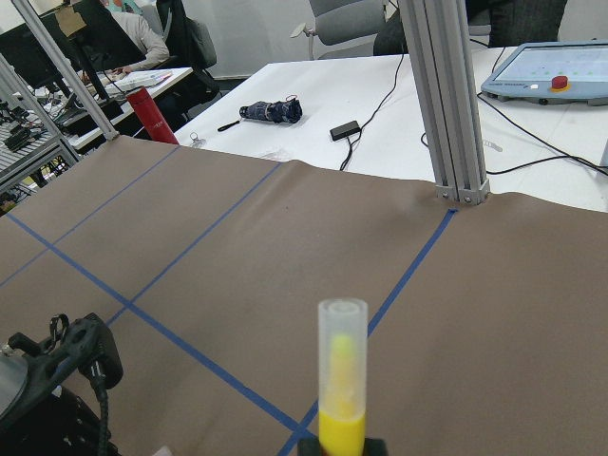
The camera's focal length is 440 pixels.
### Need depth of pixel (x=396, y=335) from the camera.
49.8 cm

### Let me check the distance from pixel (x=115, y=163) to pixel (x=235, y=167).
48.5 cm

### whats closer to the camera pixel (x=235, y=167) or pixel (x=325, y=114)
pixel (x=235, y=167)

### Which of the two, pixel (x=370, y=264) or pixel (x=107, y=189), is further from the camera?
pixel (x=107, y=189)

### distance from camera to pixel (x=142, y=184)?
106.9 cm

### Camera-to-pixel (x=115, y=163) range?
124.6 cm

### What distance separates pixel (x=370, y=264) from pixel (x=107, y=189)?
80.7 cm

